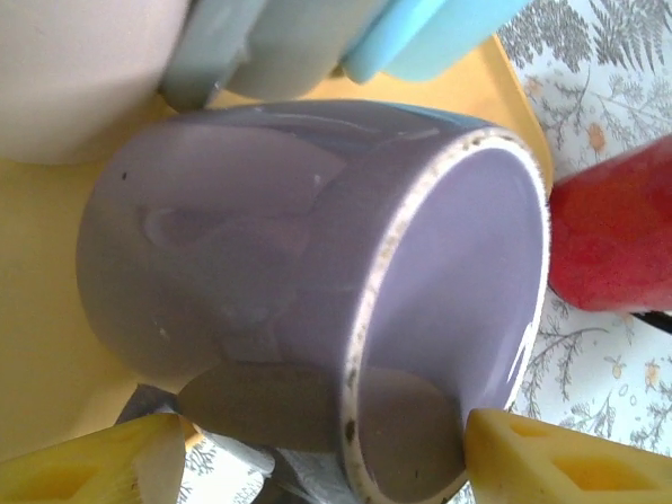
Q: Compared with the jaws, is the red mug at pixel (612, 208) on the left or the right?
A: Right.
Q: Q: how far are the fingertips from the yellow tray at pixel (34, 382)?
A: Approximately 9.2 cm.
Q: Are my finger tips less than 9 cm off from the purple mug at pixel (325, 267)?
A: Yep.
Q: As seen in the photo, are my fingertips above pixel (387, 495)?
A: Yep.
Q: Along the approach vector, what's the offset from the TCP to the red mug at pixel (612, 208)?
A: Approximately 13.3 cm.
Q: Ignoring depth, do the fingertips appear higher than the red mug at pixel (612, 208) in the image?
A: Nope.
